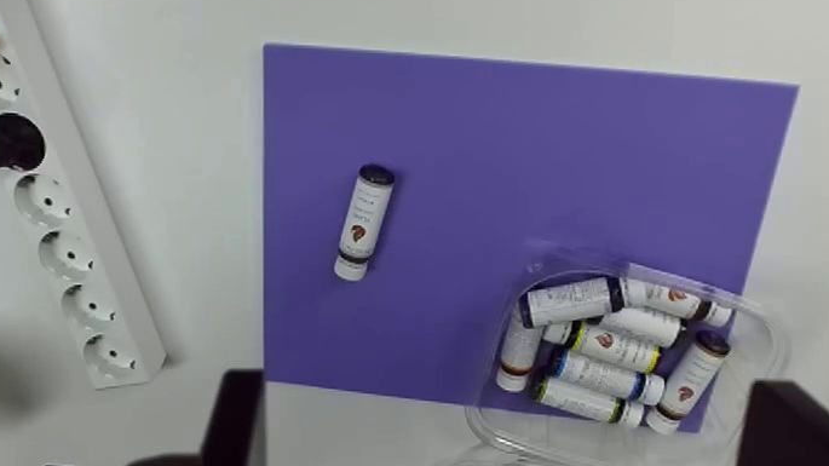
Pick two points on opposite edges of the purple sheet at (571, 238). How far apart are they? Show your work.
Real span ≈ 32.7 cm
Edges: (264, 215), (752, 253)
Apparent span = sqrt((752 - 264)^2 + (253 - 215)^2) = 489 px
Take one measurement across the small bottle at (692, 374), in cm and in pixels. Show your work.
Real span ≈ 8.2 cm
Edges: (656, 430), (719, 335)
Apparent span = sqrt((719 - 656)^2 + (430 - 335)^2) = 114 px
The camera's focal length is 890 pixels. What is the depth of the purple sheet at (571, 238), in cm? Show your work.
Distance from the camera = focal length * real span / apparent span = 890 * 32.7 / 489 = 59.5 cm
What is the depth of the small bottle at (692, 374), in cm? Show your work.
Distance from the camera = focal length * real span / apparent span = 890 * 8.2 / 114 = 64.0 cm
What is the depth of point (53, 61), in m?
0.589
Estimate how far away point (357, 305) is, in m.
0.645
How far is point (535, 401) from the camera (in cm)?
65.4
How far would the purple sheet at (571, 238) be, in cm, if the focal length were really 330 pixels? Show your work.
Distance from the camera = focal length * real span / apparent span = 330 * 32.7 / 489 = 22.1 cm
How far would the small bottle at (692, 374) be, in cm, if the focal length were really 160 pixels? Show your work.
Distance from the camera = focal length * real span / apparent span = 160 * 8.2 / 114 = 11.5 cm
